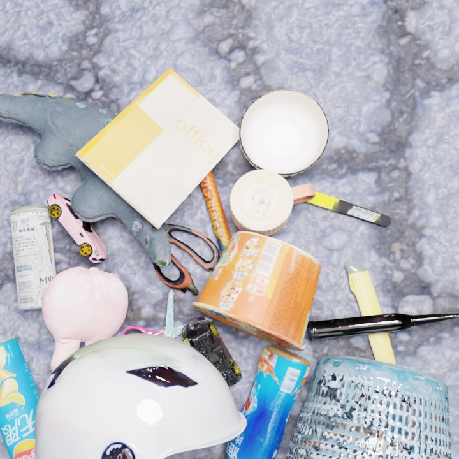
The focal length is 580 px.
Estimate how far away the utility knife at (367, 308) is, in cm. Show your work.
Opposite edges: (353, 263), (387, 362)
Physical size across the line of sight ~ 14.0 cm
Size in the image = sqrt((387 - 353)**2 + (362 - 263)**2) = 105 px
Depth = focal length * physical size / size in the image = 580 * 14.0 / 105 = 77.3 cm
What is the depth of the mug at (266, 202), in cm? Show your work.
Opposite edges: (229, 195), (314, 195)
Physical size across the line of sight ~ 11.2 cm
Size in the image = 314 - 229 = 85 px
Depth = focal length * physical size / size in the image = 580 * 11.2 / 85 = 76.4 cm
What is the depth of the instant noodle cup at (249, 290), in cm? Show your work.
Opposite edges: (193, 302), (304, 347)
Physical size across the line of sight ~ 15.5 cm
Size in the image = sqrt((304 - 193)**2 + (347 - 302)**2) = 120 px
Depth = focal length * physical size / size in the image = 580 * 15.5 / 120 = 74.9 cm
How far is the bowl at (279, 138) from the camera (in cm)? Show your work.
Opposite edges: (240, 133), (328, 133)
Physical size across the line of sight ~ 12.1 cm
Size in the image = 328 - 240 = 88 px
Depth = focal length * physical size / size in the image = 580 * 12.1 / 88 = 79.8 cm
